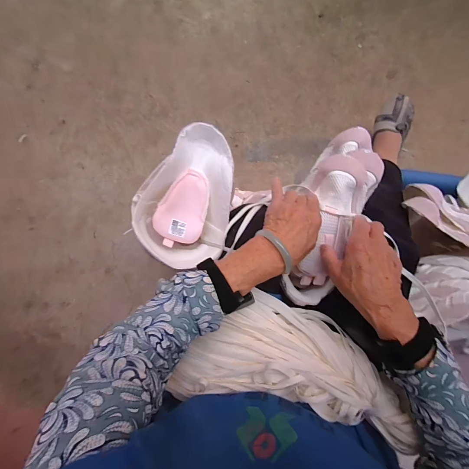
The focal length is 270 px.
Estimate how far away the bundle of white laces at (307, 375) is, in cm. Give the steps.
Endpoints: (168, 378), (417, 440)
Physical size ≈ 35.6 cm
Size in pixels = √((417 − 168)² + (440 − 378)²) = 257 px
Distance from the camera = focal length × physical size ÷ size in pixels = 270 × 35.6 ÷ 257 = 37.4 cm
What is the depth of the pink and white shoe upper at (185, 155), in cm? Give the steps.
Endpoints: (199, 122), (173, 269)
Physical size ≈ 23.8 cm
Size in pixels = √((199 − 173)² + (269 − 122)²) = 149 px
Distance from the camera = focal length × physical size ÷ size in pixels = 270 × 23.8 ÷ 149 = 43.1 cm
